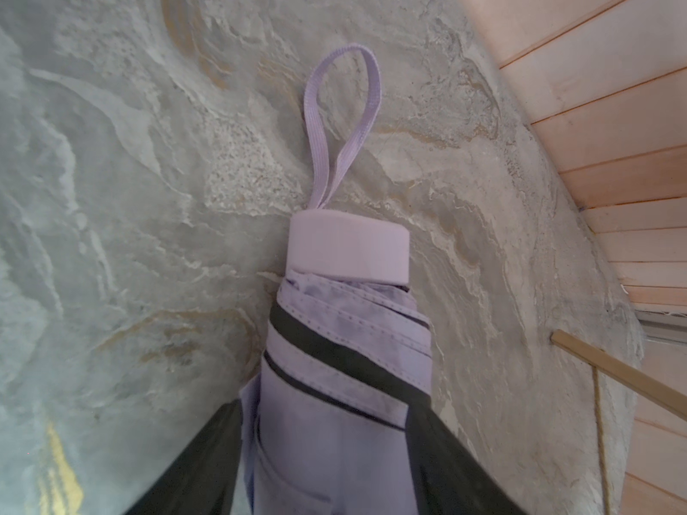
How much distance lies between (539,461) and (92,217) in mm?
339

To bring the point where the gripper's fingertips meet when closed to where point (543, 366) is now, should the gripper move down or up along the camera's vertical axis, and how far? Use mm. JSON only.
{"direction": "down", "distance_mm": 37}

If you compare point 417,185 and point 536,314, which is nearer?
point 417,185

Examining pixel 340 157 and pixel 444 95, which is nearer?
pixel 340 157

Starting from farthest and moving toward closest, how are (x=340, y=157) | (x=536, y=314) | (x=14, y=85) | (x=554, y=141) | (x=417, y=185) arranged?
1. (x=554, y=141)
2. (x=536, y=314)
3. (x=417, y=185)
4. (x=340, y=157)
5. (x=14, y=85)

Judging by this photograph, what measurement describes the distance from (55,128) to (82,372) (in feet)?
0.22

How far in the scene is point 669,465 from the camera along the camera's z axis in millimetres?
398

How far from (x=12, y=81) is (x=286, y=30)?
93 mm

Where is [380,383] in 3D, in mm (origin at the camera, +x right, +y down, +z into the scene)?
(11, 36, 90)

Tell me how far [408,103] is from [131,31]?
127 mm

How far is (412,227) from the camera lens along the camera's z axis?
163 millimetres

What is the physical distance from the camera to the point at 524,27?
22.5 centimetres

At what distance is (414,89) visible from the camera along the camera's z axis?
16.3 centimetres

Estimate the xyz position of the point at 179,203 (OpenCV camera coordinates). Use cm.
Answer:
(-5.8, -1.8, 9.7)

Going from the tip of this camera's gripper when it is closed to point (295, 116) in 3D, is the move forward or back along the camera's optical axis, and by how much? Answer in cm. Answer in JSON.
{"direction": "forward", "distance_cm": 2.7}

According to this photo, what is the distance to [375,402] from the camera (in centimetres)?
8.9

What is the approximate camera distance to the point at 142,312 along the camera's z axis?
91mm

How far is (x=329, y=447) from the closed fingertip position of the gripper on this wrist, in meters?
0.01

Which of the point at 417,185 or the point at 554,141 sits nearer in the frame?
the point at 417,185

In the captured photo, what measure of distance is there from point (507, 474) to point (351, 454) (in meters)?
0.20

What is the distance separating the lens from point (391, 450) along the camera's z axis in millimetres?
90

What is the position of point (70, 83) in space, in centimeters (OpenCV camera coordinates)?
(-8.2, -4.9, 8.1)

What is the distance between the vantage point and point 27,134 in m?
0.08

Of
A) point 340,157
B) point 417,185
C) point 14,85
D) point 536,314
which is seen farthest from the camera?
point 536,314

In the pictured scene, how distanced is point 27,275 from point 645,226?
48.8 cm

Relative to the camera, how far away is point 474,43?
0.643ft

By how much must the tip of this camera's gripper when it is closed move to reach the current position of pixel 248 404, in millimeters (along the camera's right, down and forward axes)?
(-27, -3, 1)
